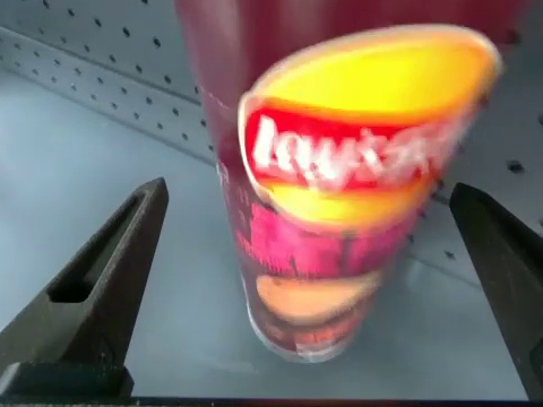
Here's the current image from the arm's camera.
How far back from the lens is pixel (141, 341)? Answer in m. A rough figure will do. About 0.23 metres.
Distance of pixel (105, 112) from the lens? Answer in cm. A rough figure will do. About 33 centimetres.
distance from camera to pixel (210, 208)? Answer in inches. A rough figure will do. About 11 inches.
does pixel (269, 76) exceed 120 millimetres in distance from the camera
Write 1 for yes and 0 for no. 0
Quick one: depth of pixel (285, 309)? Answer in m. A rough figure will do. About 0.15 metres.
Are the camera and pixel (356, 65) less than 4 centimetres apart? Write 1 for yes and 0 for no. 0
